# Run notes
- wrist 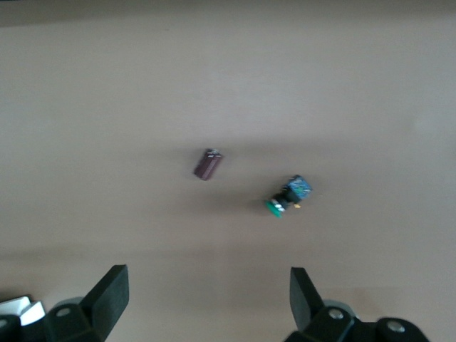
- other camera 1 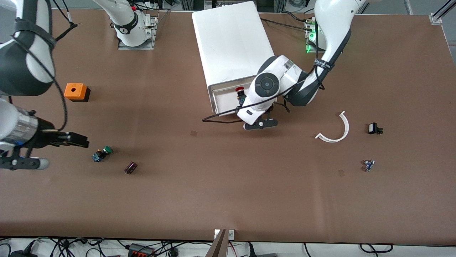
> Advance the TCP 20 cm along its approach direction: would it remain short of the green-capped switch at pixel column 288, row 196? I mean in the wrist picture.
Yes.
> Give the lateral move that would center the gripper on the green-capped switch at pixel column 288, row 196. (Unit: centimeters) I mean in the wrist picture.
11.4 cm to the right.
